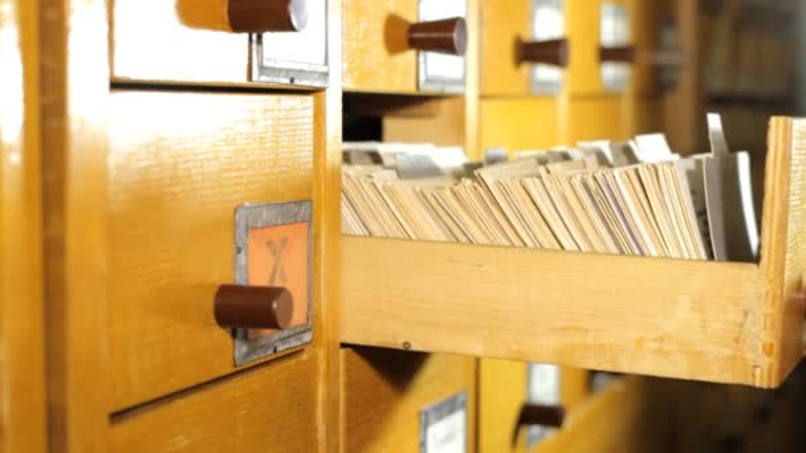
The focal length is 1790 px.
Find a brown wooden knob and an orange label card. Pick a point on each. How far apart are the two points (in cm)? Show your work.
Brown wooden knob: pixel (253, 306), depth ≈ 81.7 cm
Orange label card: pixel (281, 265), depth ≈ 88.1 cm
Gap in the image plane ≈ 1.9 cm
Depth gap = 88.1 - 81.7 = 6.4 cm
Distance = sqrt(gap in the image plane^2 + depth gap^2) = sqrt(1.9^2 + 6.4^2) = 6.7 cm
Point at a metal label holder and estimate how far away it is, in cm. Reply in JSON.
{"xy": [243, 276], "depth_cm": 84.7}
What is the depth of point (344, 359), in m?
0.939
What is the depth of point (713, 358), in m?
0.839
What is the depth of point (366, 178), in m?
0.948
